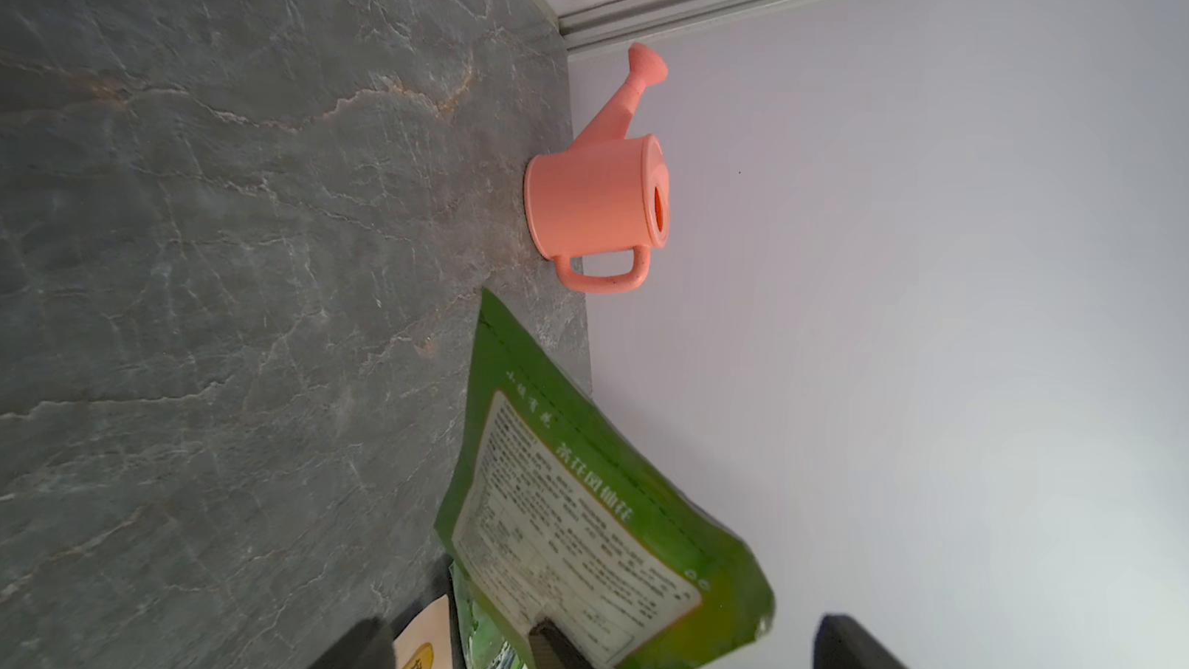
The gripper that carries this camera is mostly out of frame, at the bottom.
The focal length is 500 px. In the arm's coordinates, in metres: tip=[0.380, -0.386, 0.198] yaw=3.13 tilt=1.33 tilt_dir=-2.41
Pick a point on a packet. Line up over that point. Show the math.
Packet: pixel (576, 537)
Where the gripper would land: (40, 593)
Error right in the image ~ 0.031 m
Error up in the image ~ 0.015 m
Image right, in the arm's axes = (cos(yaw), sin(yaw)) = (cos(3.13), sin(3.13)) = (-1.000, 0.012)
Image up, in the arm's axes = (-sin(yaw), cos(yaw)) = (-0.012, -1.000)
Move = error right * image right + error up * image up = 0.031 * (-1.000, 0.012) + 0.015 * (-0.012, -1.000) = (-0.031, -0.015) m
New position = tip + move = (0.380, -0.386) + (-0.031, -0.015) = (0.349, -0.401) m
Length of the move = sqrt((-0.031)**2 + (-0.015)**2) = 0.034 m
Already lined up (within 0.02 m)? 0.034 >= 0.02, so no
